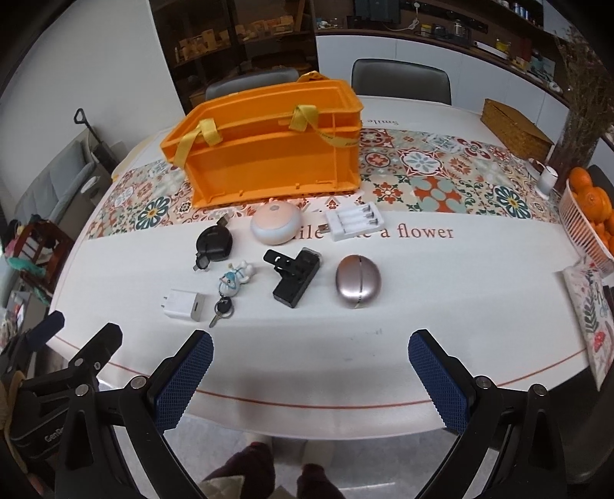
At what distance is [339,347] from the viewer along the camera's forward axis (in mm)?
242

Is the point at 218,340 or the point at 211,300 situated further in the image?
the point at 211,300

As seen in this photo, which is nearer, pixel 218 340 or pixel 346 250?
pixel 218 340

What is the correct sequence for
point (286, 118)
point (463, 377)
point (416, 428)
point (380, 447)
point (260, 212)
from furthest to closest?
point (380, 447) > point (260, 212) > point (286, 118) > point (416, 428) > point (463, 377)

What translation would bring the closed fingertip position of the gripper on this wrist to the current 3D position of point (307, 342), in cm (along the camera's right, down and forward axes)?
(-0.4, 4.9, 11.9)

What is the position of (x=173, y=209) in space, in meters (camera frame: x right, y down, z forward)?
(-0.272, -0.108, 0.403)

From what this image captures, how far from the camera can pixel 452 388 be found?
0.217 ft

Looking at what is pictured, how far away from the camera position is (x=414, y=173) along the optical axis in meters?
0.39

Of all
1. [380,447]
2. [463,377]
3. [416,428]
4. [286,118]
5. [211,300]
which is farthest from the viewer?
[380,447]

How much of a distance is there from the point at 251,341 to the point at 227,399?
74mm

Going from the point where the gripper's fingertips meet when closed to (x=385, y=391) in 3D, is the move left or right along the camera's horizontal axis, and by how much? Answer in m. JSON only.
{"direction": "right", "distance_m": 0.076}

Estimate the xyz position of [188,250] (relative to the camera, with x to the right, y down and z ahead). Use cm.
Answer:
(-19.4, -2.2, 33.9)

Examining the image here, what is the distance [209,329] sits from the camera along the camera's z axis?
26.5cm

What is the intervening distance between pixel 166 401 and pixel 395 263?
0.28m

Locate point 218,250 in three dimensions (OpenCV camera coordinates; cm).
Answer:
(-12.5, -2.0, 30.3)

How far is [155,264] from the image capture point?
0.33 meters

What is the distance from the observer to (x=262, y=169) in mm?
336

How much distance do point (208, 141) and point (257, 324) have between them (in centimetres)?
24.3

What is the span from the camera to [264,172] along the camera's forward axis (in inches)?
13.33

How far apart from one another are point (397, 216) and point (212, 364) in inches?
12.61

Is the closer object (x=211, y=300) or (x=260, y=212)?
(x=211, y=300)

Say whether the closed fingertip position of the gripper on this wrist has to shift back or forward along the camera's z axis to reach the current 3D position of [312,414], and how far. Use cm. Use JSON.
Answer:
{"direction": "forward", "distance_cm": 7.6}

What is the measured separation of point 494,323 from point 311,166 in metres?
0.34

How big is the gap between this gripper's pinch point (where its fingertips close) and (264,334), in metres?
0.15

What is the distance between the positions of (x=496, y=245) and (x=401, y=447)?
0.85 meters

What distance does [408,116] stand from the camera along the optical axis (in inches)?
21.12

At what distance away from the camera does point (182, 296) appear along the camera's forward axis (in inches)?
10.58
